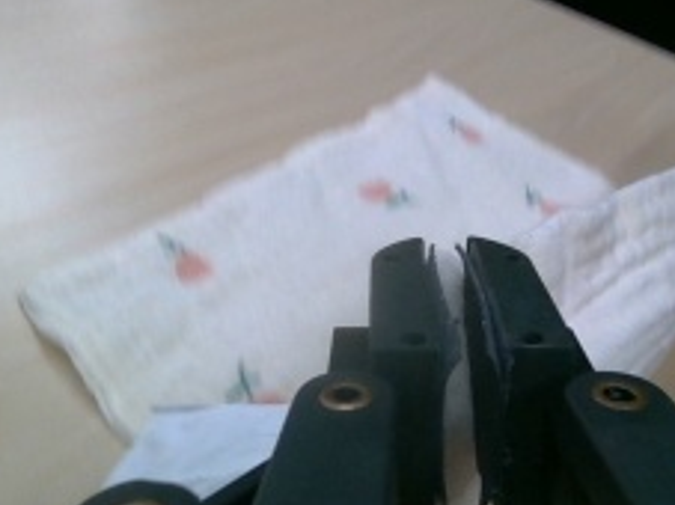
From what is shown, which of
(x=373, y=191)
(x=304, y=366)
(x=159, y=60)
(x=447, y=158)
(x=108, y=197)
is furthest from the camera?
(x=159, y=60)

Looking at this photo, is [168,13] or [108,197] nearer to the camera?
[108,197]

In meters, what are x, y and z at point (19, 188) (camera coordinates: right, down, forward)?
(-0.133, -0.027, 0.282)

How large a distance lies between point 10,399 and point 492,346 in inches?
7.00

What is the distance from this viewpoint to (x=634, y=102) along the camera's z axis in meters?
0.453

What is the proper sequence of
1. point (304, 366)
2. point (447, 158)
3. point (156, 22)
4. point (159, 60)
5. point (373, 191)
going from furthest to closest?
point (156, 22), point (159, 60), point (447, 158), point (373, 191), point (304, 366)

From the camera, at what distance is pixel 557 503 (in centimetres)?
6.9

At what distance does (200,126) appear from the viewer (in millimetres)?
341

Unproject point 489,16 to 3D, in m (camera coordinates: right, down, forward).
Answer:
(0.131, -0.203, 0.546)

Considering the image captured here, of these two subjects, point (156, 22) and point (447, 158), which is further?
point (156, 22)

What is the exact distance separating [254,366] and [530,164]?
0.693 feet

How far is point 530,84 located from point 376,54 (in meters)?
0.111

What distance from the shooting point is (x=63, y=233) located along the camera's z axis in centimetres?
26.4

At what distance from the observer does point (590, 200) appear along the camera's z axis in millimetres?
337

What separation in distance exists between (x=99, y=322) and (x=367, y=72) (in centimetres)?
25.6

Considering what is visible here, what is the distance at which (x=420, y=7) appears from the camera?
0.531 metres

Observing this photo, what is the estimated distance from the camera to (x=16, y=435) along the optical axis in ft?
0.647

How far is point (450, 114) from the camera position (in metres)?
0.392

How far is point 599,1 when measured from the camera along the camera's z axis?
1020 mm

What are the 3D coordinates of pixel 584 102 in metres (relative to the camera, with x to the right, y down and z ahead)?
(0.173, -0.105, 0.438)

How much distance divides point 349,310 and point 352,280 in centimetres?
1.7

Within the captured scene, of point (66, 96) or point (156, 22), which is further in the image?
point (156, 22)
